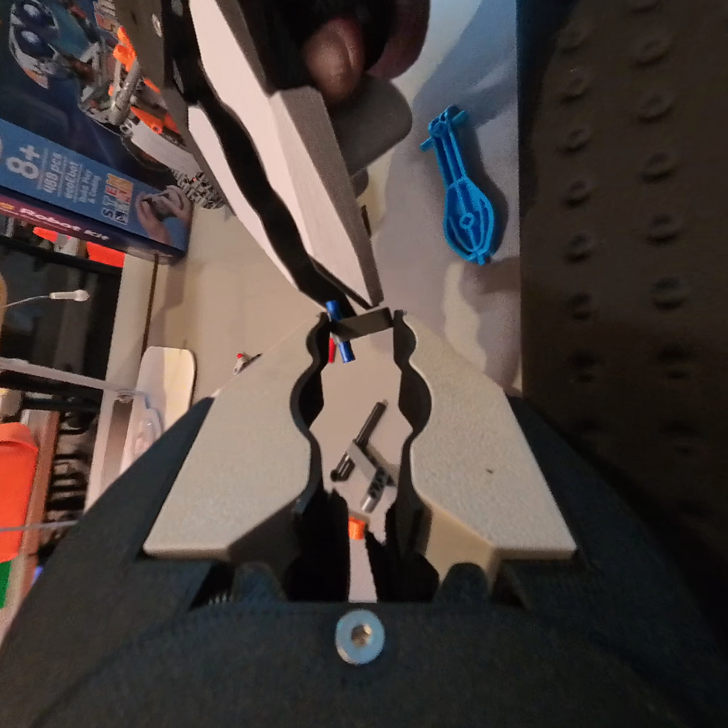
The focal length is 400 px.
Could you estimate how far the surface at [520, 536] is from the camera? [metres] 0.065 m or so.
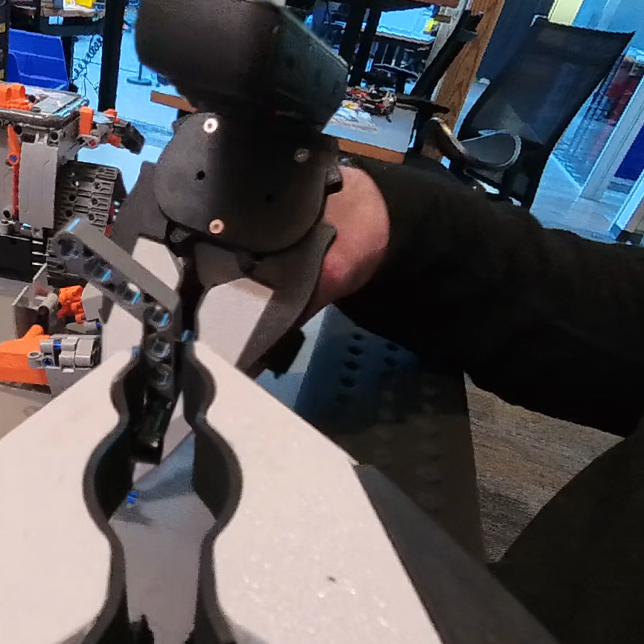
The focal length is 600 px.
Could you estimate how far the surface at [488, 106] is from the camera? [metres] 2.713 m or so.
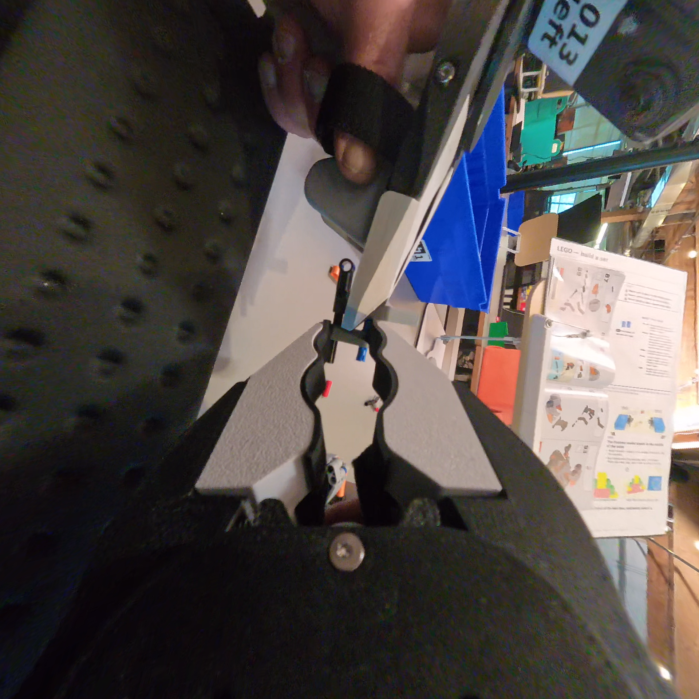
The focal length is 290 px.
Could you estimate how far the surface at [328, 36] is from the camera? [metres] 0.131 m or so.
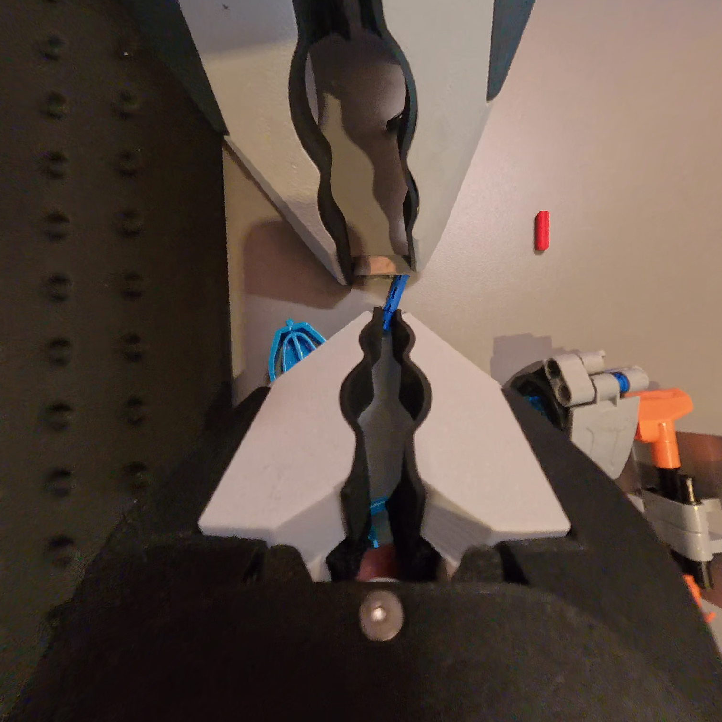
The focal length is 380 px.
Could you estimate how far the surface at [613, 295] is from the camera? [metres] 0.153 m or so.
